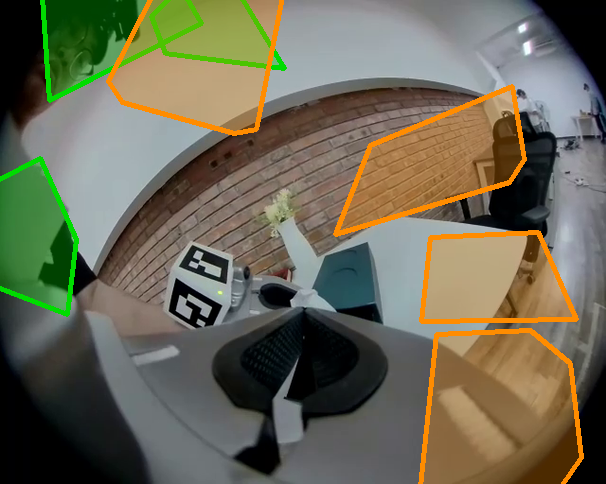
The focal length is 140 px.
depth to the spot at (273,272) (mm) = 671
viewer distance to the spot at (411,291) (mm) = 264
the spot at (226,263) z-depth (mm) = 168
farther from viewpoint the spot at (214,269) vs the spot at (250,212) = spot at (250,212)
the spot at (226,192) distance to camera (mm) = 576
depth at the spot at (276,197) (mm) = 609
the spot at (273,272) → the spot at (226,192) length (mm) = 432
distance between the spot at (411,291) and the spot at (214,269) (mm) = 366
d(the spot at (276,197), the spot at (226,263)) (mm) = 492
